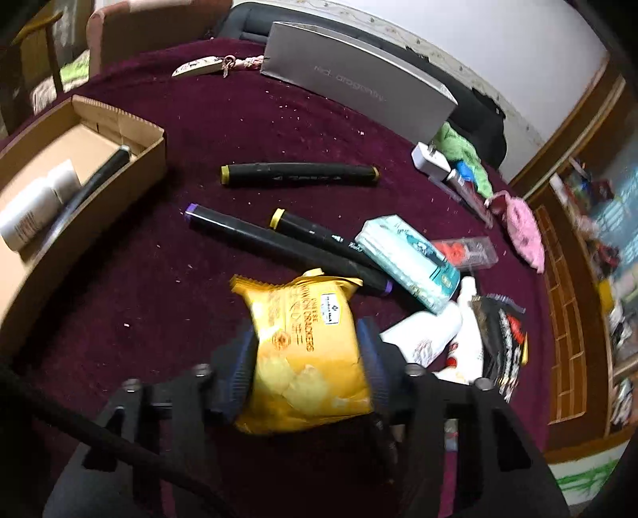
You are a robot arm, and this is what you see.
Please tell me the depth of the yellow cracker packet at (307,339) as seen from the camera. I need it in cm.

9.8

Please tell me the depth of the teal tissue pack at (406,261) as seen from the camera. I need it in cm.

14.3

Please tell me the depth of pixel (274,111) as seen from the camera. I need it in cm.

24.7

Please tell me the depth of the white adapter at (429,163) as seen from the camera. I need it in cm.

26.3

